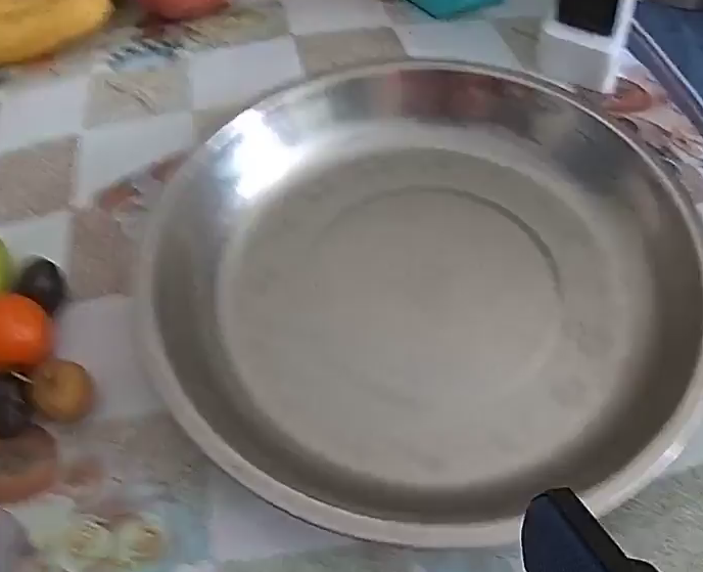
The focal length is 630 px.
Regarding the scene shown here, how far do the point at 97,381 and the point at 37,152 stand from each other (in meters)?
0.17

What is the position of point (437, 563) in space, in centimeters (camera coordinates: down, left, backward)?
(9.3, -3.2, -19.8)

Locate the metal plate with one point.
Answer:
(462, 511)

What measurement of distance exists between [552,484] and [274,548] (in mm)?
100

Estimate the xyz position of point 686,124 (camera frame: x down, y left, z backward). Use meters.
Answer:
(-0.096, -0.203, -0.329)

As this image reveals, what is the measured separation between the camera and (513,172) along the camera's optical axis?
30.3cm

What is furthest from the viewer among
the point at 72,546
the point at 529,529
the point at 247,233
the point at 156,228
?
the point at 247,233

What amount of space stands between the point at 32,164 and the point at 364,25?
9.02 inches

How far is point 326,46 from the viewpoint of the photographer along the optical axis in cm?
37.6

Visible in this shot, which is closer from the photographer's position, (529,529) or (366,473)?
(529,529)

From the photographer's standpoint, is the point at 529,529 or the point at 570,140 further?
the point at 570,140

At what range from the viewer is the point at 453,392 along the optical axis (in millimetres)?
237

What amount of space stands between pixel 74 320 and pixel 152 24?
0.26 m

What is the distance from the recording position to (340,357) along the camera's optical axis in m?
0.25

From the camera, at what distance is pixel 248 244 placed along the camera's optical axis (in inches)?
11.11

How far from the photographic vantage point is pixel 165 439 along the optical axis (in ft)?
0.75

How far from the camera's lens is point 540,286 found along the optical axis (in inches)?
10.44

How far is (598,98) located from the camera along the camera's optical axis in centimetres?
34.4
